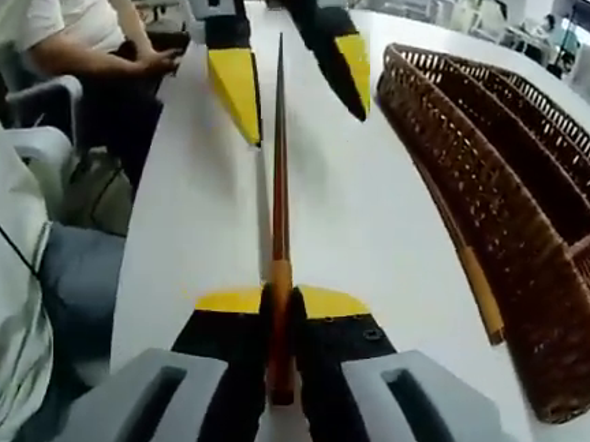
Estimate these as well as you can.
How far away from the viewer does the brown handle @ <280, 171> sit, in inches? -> The brown handle @ <280, 171> sits about 6.2 in away.
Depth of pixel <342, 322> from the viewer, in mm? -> That's 90 mm.
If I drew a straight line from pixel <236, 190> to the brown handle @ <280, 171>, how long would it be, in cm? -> Looks like 2.8 cm.
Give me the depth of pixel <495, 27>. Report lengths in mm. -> It's 2117 mm away.
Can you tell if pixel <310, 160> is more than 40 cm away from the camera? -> No
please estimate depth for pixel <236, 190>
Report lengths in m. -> Looks like 0.165 m.
